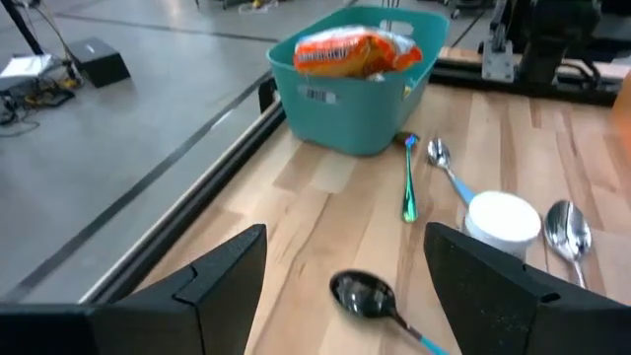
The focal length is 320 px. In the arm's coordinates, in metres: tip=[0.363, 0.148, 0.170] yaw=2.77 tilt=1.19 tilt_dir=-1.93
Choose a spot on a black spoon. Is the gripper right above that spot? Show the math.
Black spoon: at (367, 295)
Where the gripper would land: below the image
Gap right in the image ≈ 0.022 m
Gap up in the image ≈ 0.070 m
Image right, in the arm's axes = (cos(yaw), sin(yaw)) = (cos(2.77), sin(2.77)) = (-0.932, 0.363)
Image up, in the arm's axes = (-sin(yaw), cos(yaw)) = (-0.363, -0.932)
Move = gap right * image right + gap up * image up = 0.022 * (-0.932, 0.363) + 0.070 * (-0.363, -0.932) = (-0.046, -0.057) m
New position = tip + move = (0.363, 0.148) + (-0.046, -0.057) = (0.317, 0.091) m
Distance to move = sqrt((-0.046)^2 + (-0.057)^2) = 0.073 m
Lined up (within 0.02 m)? 0.073 >= 0.02, so no
